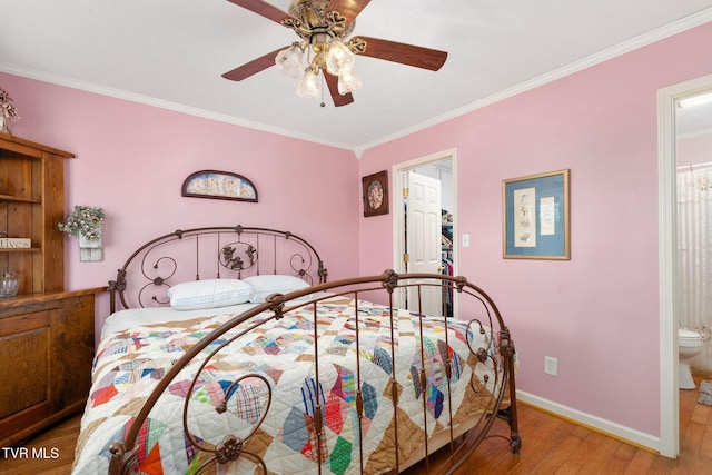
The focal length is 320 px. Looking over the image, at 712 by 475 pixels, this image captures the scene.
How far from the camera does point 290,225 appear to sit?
140 inches

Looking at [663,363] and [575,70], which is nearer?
[663,363]

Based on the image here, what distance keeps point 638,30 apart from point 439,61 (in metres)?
1.34

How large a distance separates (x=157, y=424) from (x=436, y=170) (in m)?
4.60

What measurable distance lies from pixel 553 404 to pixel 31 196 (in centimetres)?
397

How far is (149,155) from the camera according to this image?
273 centimetres

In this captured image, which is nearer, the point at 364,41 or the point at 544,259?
the point at 364,41

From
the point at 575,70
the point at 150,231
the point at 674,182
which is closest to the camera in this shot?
the point at 674,182

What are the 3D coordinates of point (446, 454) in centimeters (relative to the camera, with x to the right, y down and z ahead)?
(52, 123, 184)

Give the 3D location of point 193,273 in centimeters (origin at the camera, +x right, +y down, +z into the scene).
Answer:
(-148, 32, 294)

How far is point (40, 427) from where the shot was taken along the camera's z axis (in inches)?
78.4

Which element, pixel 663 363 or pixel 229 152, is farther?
pixel 229 152

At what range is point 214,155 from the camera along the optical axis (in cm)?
307

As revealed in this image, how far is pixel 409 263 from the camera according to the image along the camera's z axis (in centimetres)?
367

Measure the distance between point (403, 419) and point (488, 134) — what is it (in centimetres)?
235

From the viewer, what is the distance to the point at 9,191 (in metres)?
2.22

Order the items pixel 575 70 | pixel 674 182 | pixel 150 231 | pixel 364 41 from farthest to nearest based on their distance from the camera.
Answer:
pixel 150 231, pixel 575 70, pixel 674 182, pixel 364 41

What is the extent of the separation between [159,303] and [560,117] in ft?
11.4

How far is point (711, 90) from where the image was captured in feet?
5.80

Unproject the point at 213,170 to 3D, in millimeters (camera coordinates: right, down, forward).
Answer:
(-1340, -626, 3035)

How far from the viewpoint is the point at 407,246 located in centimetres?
368

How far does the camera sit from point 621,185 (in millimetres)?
2061

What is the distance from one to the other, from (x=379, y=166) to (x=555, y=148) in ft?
6.27
